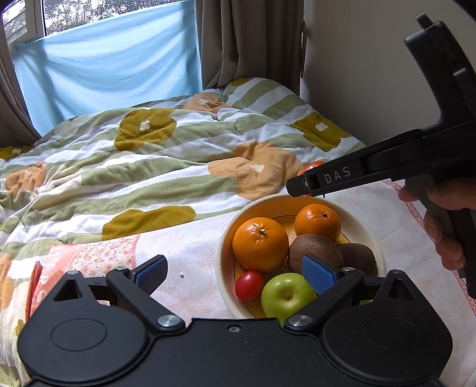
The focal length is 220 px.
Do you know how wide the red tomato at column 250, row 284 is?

3.1 cm.

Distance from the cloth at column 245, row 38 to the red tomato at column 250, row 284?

114.2 cm.

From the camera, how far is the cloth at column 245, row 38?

88.1 cm.

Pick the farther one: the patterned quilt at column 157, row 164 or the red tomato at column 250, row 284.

The patterned quilt.

